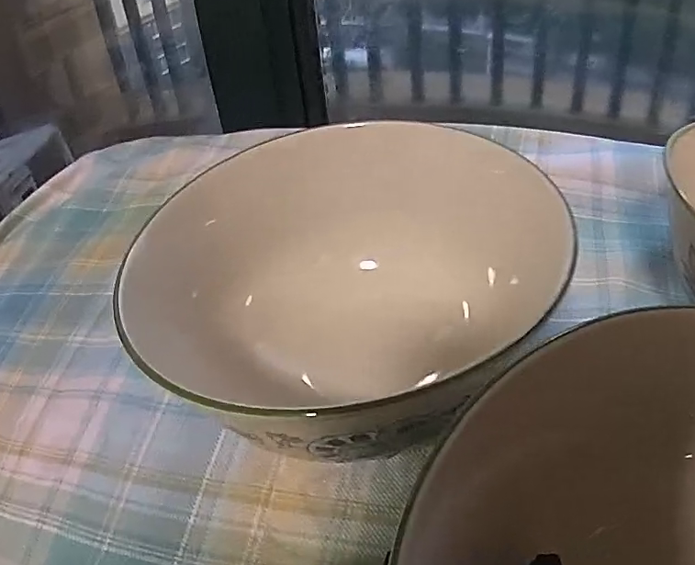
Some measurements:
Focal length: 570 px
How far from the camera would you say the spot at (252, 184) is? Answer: The spot at (252, 184) sits 19.9 cm from the camera.
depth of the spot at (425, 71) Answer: In camera coordinates, the spot at (425, 71) has a depth of 50.7 cm.
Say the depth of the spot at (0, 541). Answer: Measured from the camera, the spot at (0, 541) is 17.5 cm away.
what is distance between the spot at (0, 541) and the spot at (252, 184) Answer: The segment joining the spot at (0, 541) and the spot at (252, 184) has a length of 16.6 cm.
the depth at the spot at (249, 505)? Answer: The photo places the spot at (249, 505) at a depth of 17.1 cm.
